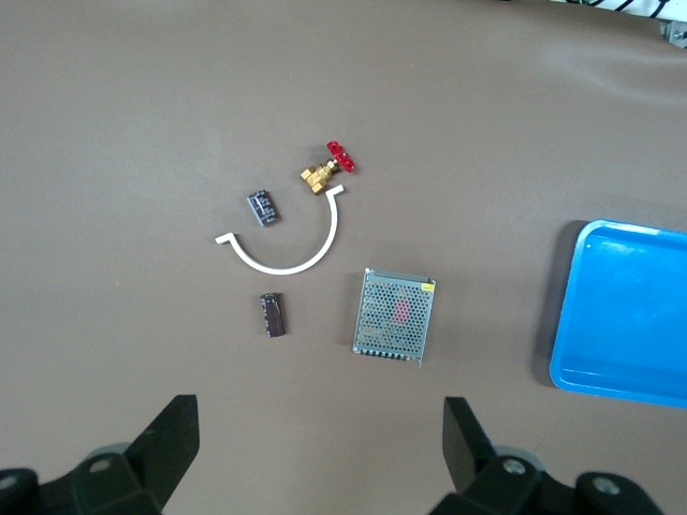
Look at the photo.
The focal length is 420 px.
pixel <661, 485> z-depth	68.0 cm
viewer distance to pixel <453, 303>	64.0 cm
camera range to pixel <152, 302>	62.4 cm
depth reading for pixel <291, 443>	65.3 cm
